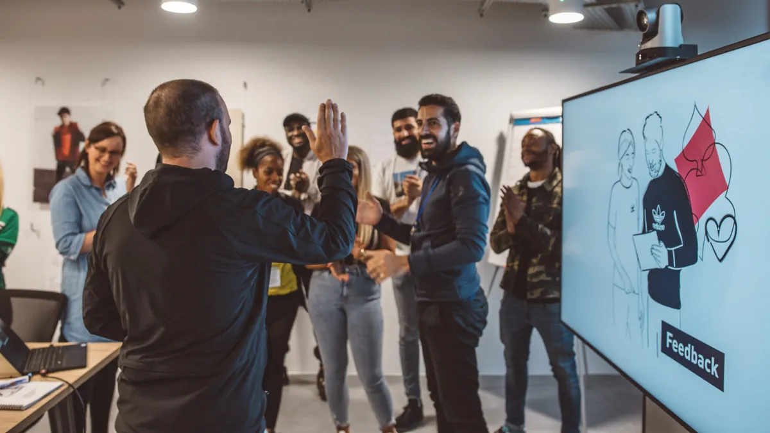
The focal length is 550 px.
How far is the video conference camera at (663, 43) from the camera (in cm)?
147.3
